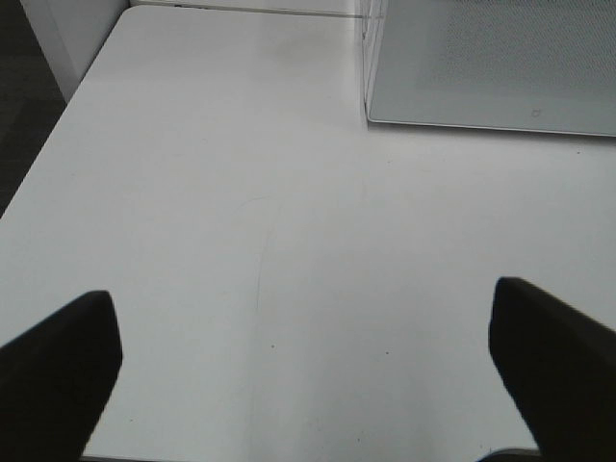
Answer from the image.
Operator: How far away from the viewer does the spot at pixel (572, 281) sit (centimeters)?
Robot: I'd estimate 42.6 cm.
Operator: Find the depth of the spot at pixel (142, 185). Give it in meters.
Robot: 0.488 m from the camera.
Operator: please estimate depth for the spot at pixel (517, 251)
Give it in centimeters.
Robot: Maybe 44.5 cm.
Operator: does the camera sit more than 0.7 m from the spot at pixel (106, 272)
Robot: No.
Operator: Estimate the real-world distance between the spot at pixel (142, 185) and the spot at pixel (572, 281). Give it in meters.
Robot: 0.418 m or so.
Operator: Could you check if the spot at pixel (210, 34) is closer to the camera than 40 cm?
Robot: No.
